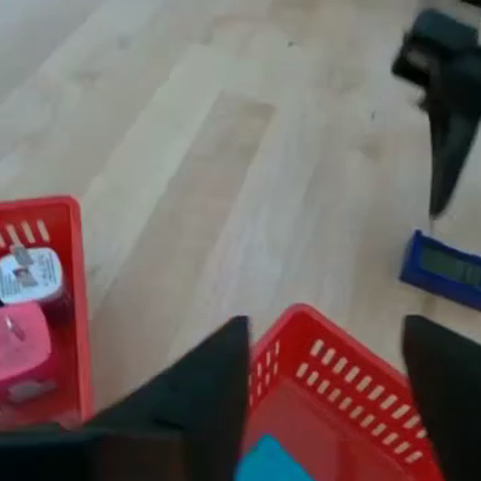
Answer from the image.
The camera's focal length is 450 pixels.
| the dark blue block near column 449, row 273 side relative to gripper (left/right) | right |
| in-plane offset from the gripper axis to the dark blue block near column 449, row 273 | right by 9.9 cm; down by 5.8 cm |
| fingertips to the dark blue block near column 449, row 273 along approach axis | 17.6 cm |
